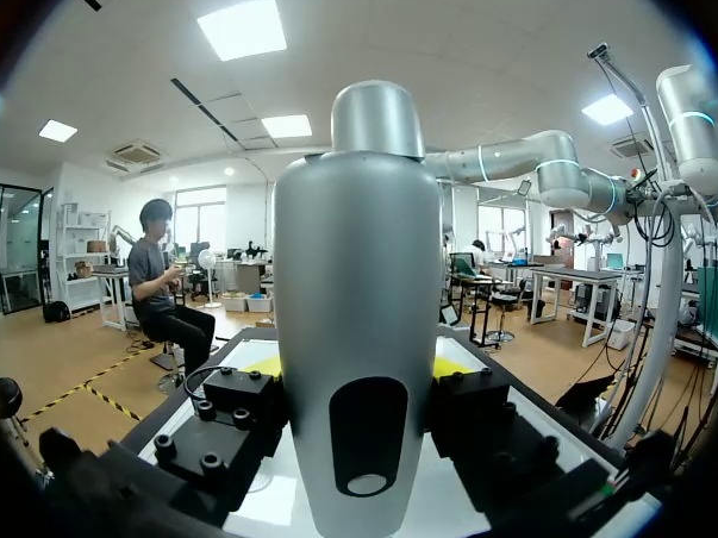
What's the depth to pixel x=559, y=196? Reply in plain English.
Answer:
Looks like 41 centimeters.
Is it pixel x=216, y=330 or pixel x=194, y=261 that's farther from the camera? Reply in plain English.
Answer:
That would be pixel x=194, y=261.
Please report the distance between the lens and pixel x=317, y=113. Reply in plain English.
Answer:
Roughly 261 centimeters from the viewpoint.
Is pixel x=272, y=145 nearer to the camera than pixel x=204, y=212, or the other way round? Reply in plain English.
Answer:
Pixel x=272, y=145, by the look of it.
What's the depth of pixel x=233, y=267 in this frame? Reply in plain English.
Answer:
About 456 centimeters.
